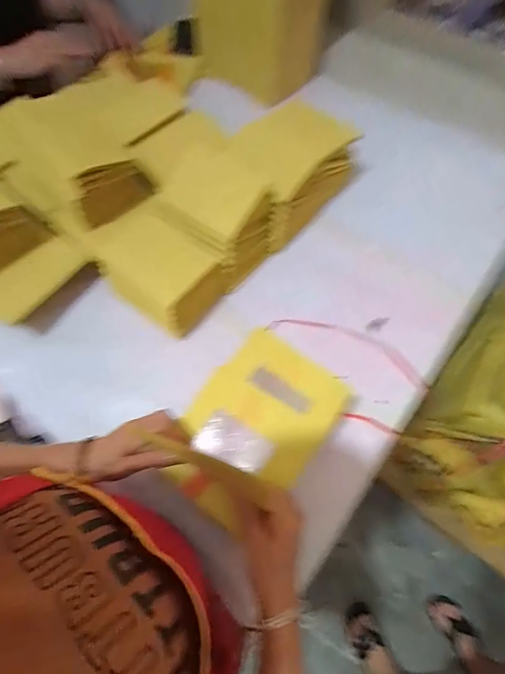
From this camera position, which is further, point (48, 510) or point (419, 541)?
point (419, 541)

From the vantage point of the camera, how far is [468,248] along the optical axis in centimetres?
60.9

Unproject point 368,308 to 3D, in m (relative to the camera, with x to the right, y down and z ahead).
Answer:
(0.220, -0.054, 0.676)

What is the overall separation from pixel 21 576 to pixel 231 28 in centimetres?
85.6

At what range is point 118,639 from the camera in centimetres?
19.5

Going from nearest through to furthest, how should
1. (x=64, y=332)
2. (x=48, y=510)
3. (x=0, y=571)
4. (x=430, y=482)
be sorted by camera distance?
(x=0, y=571), (x=48, y=510), (x=64, y=332), (x=430, y=482)

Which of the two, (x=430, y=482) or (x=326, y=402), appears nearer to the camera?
(x=326, y=402)

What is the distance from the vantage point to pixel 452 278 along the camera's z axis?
643 mm

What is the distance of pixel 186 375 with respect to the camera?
686mm

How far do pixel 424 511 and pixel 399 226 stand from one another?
3.622 ft

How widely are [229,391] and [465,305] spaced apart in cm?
48.9

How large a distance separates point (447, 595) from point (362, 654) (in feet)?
1.112

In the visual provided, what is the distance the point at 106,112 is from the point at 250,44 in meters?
0.338

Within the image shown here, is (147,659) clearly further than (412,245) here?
No

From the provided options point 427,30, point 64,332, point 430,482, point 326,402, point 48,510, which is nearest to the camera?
point 48,510

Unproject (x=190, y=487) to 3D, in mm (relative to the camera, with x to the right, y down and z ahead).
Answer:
(-76, 185, 442)

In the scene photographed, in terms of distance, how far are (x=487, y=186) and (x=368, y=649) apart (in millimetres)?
1327

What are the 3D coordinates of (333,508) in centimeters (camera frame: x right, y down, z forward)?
(10.9, 23.1, 48.3)

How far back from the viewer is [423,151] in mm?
763

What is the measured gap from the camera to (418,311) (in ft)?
2.247

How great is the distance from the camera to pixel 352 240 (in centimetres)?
56.8

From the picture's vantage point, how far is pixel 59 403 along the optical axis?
655 millimetres

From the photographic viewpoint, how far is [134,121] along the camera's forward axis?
2.720 ft
